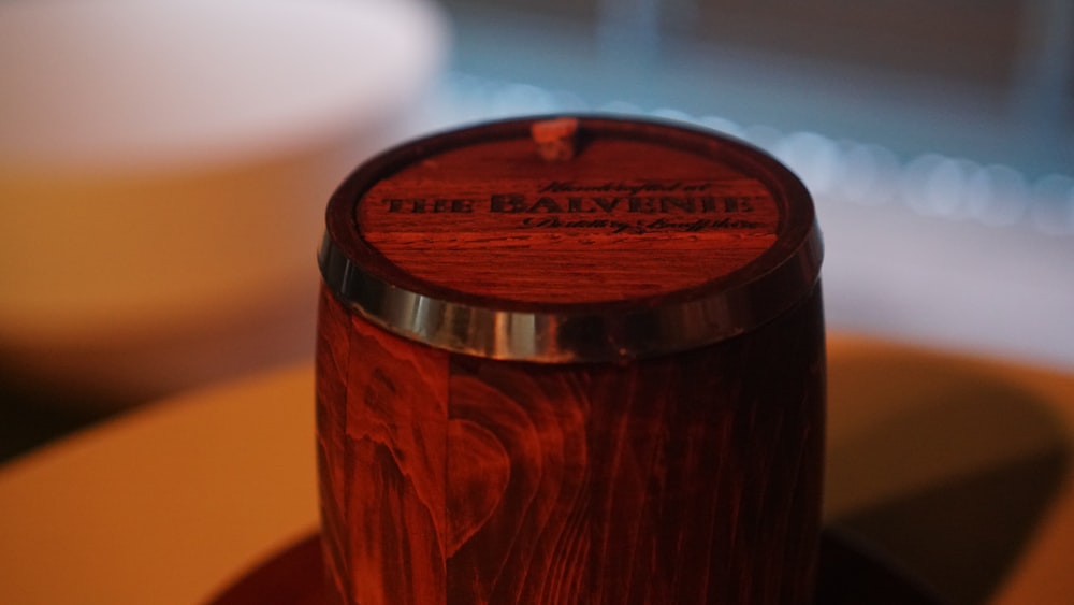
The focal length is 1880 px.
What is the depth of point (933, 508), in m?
0.67
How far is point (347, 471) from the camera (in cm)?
53.3
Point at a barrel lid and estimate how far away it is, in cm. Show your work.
Pixel: (572, 241)
Opposite edges: (323, 241), (817, 236)
Span in the image = √((817 - 323)² + (241 - 236)²) = 494 px
Physical span ≈ 14.0 cm
Depth = focal length × physical span / span in the image = 1880 × 14.0 / 494 = 53.3 cm
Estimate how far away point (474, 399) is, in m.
0.49
